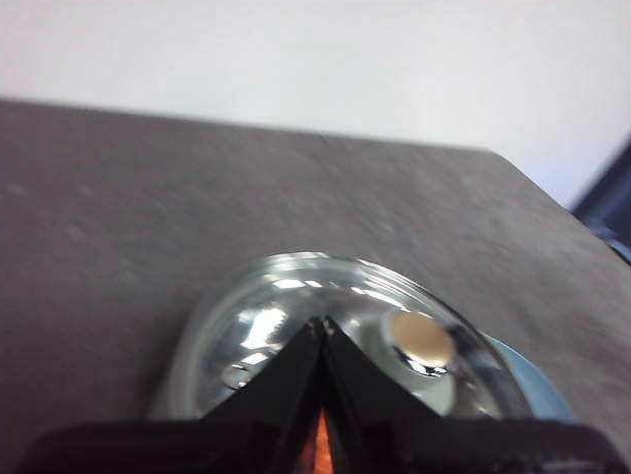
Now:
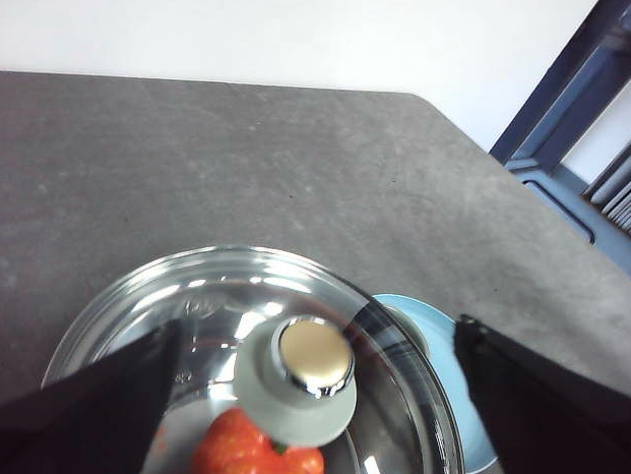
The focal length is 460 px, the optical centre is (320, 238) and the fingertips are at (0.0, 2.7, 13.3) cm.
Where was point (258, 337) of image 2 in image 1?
[365, 325]
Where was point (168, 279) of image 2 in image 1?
[288, 274]
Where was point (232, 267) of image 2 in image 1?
[337, 275]
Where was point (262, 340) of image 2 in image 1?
[370, 327]
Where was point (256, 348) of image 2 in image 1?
[365, 334]
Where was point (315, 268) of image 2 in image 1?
[409, 285]
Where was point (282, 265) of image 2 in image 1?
[380, 281]
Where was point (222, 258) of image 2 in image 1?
[329, 266]
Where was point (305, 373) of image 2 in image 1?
[412, 353]
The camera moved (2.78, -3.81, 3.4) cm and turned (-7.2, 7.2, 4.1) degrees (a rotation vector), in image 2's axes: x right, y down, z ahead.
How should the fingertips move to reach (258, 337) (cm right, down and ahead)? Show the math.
In image 1: (365, 325)
Lens distortion: small
With the camera's turn undone = (365, 325) rotated by (7.2, -7.2, -4.1) degrees = (311, 265)
Parallax in y = 265 - 337 = -72 px
Pixels from centre = 265 - 238 = 27 px
Depth = (focal length × move down - pixels from centre × move ahead) / parallax = (460 × (-3.81) - 27 × 3.4) / (-72) = (-1752.6 - 91.8) / (-72) = -1844.4 / (-72) = 25.6 cm
Right of the camera = (x - centre x) × depth / focal length = (258 - 320) × 25.6 / 460 = -3.5 cm
Down from the camera = (y - centre y) × depth / focal length = (337 - 238) × 25.6 / 460 = 5.5 cm
Offset = (right, down, depth) - fingertips = (-3.5, 5.5, 25.6) - (0.0, 2.7, 13.3) = (-3.5, 2.8, 12.3) cm
Would closing now pinch that exact spot? no
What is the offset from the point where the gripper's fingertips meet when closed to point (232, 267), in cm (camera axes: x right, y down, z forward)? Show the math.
In image 1: (337, 275)
Lens distortion: small
With the camera's turn undone = (337, 275) rotated by (7.2, -7.2, -4.1) degrees = (280, 218)
Parallax in y = 218 - 267 = -49 px
Pixels from centre = 218 - 238 = -20 px
Depth = (focal length × move down - pixels from centre × move ahead) / parallax = (460 × (-3.81) - (-20) × 3.4) / (-49) = (-1752.6 - (-68)) / (-49) = -1684.6 / (-49) = 34.4 cm
Right of the camera = (x - centre x) × depth / focal length = (232 - 320) × 34.4 / 460 = -6.6 cm
Down from the camera = (y - centre y) × depth / focal length = (267 - 238) × 34.4 / 460 = 2.2 cm
Offset = (right, down, depth) - fingertips = (-6.6, 2.2, 34.4) - (0.0, 2.7, 13.3) = (-6.6, -0.5, 21.1) cm
Would closing now pinch that exact spot? no
